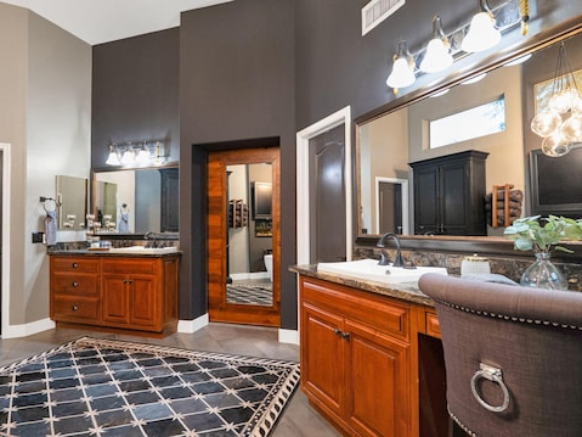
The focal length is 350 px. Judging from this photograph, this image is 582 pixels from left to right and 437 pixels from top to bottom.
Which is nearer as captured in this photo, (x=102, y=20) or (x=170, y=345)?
(x=170, y=345)

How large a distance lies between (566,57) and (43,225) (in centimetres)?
485

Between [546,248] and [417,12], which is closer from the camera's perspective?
[546,248]

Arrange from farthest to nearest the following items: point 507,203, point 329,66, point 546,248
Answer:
point 329,66 → point 507,203 → point 546,248

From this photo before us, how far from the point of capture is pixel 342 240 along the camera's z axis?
9.57 ft

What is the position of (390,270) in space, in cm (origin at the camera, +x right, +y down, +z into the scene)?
(53, 28, 183)

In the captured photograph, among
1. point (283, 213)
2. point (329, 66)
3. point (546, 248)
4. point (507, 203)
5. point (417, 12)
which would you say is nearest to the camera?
point (546, 248)

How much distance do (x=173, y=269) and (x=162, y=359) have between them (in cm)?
104

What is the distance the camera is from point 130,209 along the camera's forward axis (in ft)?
14.6

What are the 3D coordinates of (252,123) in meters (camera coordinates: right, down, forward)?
(-0.41, -1.02, 3.71)

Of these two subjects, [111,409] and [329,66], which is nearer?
[111,409]

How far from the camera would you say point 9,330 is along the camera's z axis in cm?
376

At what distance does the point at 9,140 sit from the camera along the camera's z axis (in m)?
3.83

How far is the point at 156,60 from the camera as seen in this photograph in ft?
14.7

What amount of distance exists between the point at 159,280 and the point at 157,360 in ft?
2.79

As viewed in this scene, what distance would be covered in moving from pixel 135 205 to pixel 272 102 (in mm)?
2215

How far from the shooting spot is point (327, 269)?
6.58 ft

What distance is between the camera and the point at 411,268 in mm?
1885

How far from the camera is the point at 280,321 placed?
3694mm

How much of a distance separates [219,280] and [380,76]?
9.39 ft

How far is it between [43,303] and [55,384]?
184 cm

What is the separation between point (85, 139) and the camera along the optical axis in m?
4.65

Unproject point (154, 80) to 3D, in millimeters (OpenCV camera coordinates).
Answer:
(-1744, -1763, 4466)
